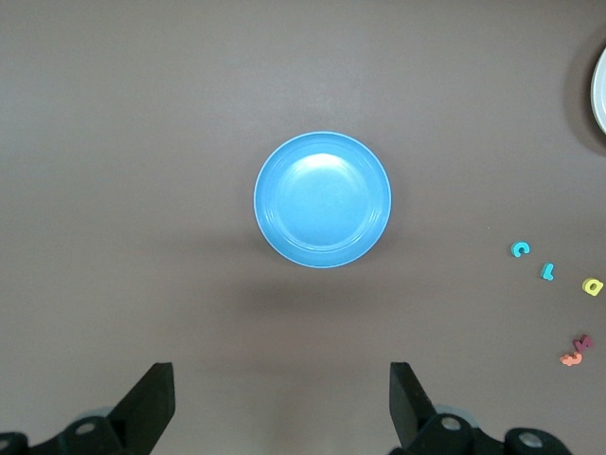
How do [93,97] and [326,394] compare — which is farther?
[326,394]

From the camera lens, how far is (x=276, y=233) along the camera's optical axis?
0.55 m

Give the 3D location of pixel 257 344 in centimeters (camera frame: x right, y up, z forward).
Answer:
(-8.0, -18.4, 59.7)

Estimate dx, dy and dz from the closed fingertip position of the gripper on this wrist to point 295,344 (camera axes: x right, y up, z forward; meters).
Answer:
(-0.006, -0.121, 0.433)

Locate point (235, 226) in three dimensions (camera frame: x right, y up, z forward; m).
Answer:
(-0.108, 0.009, 0.560)

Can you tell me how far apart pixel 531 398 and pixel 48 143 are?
87.1cm

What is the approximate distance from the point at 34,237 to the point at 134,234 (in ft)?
0.52

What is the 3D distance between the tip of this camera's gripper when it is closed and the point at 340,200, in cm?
40.2

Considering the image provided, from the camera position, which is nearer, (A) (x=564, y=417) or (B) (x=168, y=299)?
(B) (x=168, y=299)

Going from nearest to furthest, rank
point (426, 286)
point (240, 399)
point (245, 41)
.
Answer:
point (245, 41), point (426, 286), point (240, 399)

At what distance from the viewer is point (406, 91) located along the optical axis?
20.62 inches

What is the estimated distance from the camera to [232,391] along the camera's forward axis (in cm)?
61.4

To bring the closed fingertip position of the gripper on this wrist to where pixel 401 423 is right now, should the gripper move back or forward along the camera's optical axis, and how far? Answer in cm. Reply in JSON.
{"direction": "back", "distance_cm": 3.6}

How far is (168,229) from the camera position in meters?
0.56

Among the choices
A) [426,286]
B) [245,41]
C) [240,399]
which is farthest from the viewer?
[240,399]

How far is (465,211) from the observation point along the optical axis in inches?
21.90

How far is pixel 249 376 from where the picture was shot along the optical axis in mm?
609

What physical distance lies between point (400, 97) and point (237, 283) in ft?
1.22

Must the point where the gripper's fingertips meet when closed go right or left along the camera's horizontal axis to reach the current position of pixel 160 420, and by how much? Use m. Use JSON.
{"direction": "left", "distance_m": 0.043}

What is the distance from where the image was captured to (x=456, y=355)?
1.972 ft

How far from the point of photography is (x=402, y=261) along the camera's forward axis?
571 mm

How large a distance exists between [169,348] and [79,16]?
50.7 centimetres

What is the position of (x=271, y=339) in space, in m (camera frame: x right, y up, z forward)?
(-0.056, -0.175, 0.596)

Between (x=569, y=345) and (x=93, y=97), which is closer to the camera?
(x=93, y=97)

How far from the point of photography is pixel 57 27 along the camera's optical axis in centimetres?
50.8

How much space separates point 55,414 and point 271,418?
0.37m

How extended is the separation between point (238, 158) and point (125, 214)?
0.19 meters
